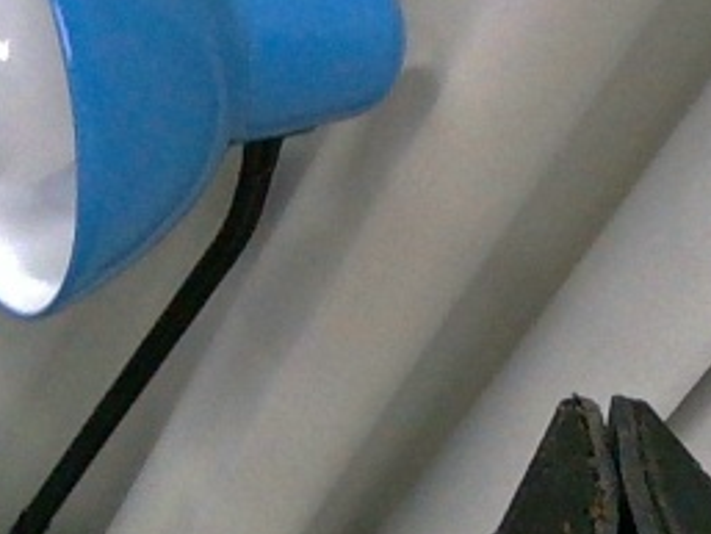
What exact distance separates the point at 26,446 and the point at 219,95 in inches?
12.24

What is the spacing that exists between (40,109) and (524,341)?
240mm

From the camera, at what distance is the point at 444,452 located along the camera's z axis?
46.8cm

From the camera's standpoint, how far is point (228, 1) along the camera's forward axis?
0.897ft

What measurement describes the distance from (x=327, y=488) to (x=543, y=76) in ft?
0.692

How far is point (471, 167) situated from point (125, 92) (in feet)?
0.550

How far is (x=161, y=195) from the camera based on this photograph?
257mm

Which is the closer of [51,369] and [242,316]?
[242,316]

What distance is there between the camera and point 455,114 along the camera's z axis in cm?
36.3

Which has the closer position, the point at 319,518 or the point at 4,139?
the point at 4,139

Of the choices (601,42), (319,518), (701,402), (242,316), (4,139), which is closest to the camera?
(4,139)

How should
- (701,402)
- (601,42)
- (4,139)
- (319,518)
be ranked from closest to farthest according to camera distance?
1. (4,139)
2. (601,42)
3. (701,402)
4. (319,518)

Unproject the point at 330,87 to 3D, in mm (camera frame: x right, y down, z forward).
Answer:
(-6, -50, 302)

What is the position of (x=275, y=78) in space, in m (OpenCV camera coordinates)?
(-0.020, -0.049, 0.285)

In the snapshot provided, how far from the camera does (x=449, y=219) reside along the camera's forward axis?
0.389 metres

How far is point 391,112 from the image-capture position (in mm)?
377

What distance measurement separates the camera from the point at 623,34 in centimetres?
35.5

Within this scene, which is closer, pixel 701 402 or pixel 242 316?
pixel 701 402

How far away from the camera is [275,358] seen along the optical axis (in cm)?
43.2

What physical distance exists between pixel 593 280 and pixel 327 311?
9.8 centimetres

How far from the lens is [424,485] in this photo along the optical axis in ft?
1.540

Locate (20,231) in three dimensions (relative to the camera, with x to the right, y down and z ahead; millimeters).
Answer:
(-84, -10, 288)
